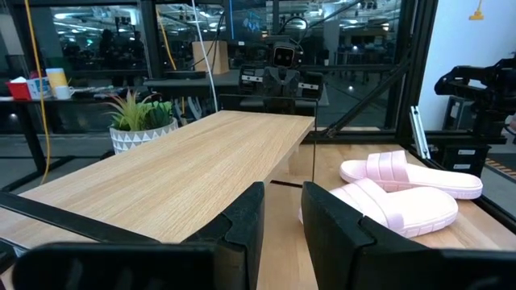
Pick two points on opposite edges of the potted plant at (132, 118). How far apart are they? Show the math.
Real size ≈ 13.2 cm
Opposite edges: (109, 127), (171, 103)
Size in the image = √((171 - 109)² + (127 - 103)²) = 66 px
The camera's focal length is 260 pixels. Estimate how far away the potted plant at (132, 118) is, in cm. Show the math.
Distance = focal length · real size / size in the image = 260 · 13.2 / 66 = 52.0 cm
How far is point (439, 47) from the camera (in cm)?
274.2
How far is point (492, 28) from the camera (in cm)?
257.7
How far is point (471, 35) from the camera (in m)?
2.632
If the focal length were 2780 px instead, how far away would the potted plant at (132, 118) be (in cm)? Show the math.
Distance = focal length · real size / size in the image = 2780 · 13.2 / 66 = 556.0 cm
